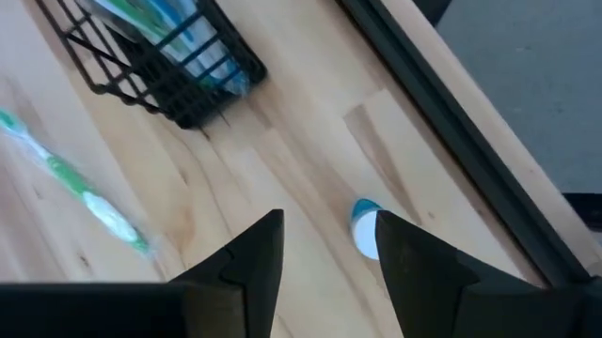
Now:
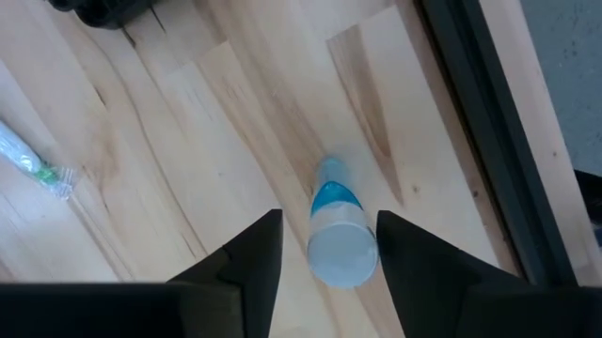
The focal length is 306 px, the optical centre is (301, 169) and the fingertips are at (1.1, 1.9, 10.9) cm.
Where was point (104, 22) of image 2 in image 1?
[192, 125]
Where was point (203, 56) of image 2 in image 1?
[258, 140]
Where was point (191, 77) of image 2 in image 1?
[249, 155]
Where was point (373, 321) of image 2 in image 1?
out of view
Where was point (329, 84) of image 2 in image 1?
[349, 146]
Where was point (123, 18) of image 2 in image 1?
[201, 122]
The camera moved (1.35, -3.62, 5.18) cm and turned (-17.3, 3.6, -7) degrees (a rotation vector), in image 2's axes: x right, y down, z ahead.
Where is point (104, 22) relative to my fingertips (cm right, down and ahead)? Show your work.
Same point in image 1: (192, 125)
Lens distortion: small
Corrected for the turn = (192, 125) rotated by (17.3, -3.6, 7) degrees = (170, 4)
Shift in x = 170 − 104 = 66 px
Pixels from centre = 170 − 301 = -131 px
Depth = (focal length × move right − pixels from centre × move ahead) ÷ shift = (306 × 1.35 − (-131) × 5.18) ÷ 66 = (413.1 − (-678.58)) ÷ 66 = 1091.68 ÷ 66 = 16.5 cm
Right of the camera ≈ -10.7 cm
Down from the camera ≈ -8.1 cm
Offset = (right, down, depth) − fingertips = (-10.7, -8.1, 16.5) − (1.1, 1.9, 10.9) = (-11.8, -10.0, 5.6) cm
Would the fingertips close on that exact spot? no
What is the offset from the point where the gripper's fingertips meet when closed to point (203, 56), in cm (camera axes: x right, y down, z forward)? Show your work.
Same point in image 1: (258, 140)
Lens distortion: small
Corrected for the turn = (258, 140) rotated by (17.3, -3.6, 7) degrees = (244, 33)
Shift in x = 244 − 203 = 41 px
Pixels from centre = 244 − 301 = -57 px
Depth = (focal length × move right − pixels from centre × move ahead) ÷ shift = (306 × 1.35 − (-57) × 5.18) ÷ 41 = (413.1 − (-295.26)) ÷ 41 = 708.36 ÷ 41 = 17.3 cm
Right of the camera = (x − centre x) × depth ÷ focal length = (203 − 301) × 17.3 ÷ 306 = -5.5 cm
Down from the camera = (y − centre y) × depth ÷ focal length = (56 − 169) × 17.3 ÷ 306 = -6.4 cm
Offset = (right, down, depth) − fingertips = (-5.5, -6.4, 17.3) − (1.1, 1.9, 10.9) = (-6.6, -8.3, 6.4) cm
Would the fingertips close on that exact spot? no
